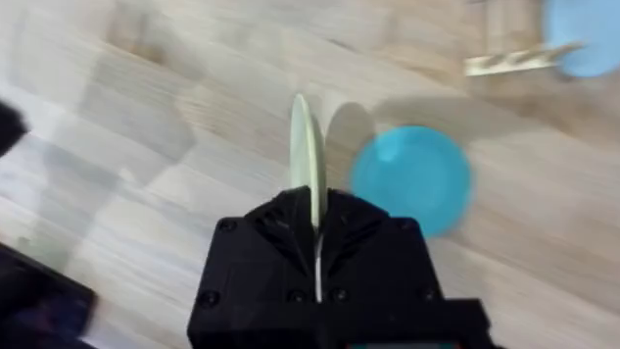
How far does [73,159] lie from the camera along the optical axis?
1.403 feet

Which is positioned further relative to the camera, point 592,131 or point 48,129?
point 48,129

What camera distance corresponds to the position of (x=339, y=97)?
363 millimetres

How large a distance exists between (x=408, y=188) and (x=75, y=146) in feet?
1.261

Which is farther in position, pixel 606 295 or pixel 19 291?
pixel 19 291

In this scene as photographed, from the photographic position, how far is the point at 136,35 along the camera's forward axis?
0.393 m

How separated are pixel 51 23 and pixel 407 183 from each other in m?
0.437

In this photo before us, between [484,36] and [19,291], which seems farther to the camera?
[19,291]

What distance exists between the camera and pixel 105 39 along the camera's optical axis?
401 mm

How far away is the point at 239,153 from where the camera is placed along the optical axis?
0.390 metres

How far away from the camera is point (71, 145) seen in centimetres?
42.6

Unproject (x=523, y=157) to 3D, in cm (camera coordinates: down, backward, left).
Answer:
(-1.6, -34.0, -20.4)

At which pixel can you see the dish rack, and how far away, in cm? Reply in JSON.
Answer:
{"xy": [515, 59], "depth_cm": 31.4}

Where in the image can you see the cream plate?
(308, 160)

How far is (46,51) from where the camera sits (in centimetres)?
41.6

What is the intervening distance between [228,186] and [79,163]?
0.614 ft

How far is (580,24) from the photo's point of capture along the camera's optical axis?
26.8 cm

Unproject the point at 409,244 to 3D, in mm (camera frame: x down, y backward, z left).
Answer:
(27, -139, -39)

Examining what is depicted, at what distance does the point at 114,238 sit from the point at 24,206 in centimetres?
12.6
